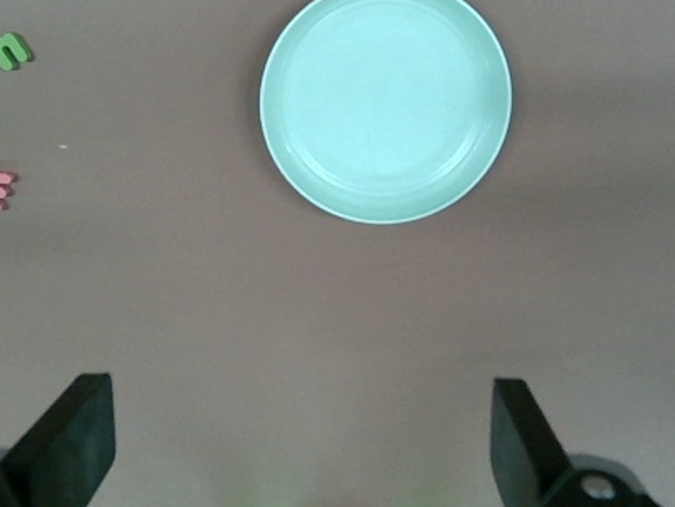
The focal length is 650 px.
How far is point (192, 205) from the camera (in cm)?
55.1
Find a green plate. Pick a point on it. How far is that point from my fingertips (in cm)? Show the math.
Where the fingertips would meet: pixel (308, 392), depth ~ 16.4 cm
Green plate: pixel (384, 102), depth ~ 52.7 cm
Ahead = object depth - fingertip depth = 52.7 - 16.4 = 36.3 cm
Right of the fingertips ~ 3.8 cm
Down from the fingertips ~ -10.5 cm
Straight-line distance = sqrt(ahead**2 + right**2 + down**2) = sqrt(36.3**2 + 3.8**2 + (-10.5)**2) = 38.0 cm
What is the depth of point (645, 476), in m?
0.662
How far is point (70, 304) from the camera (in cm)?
57.4
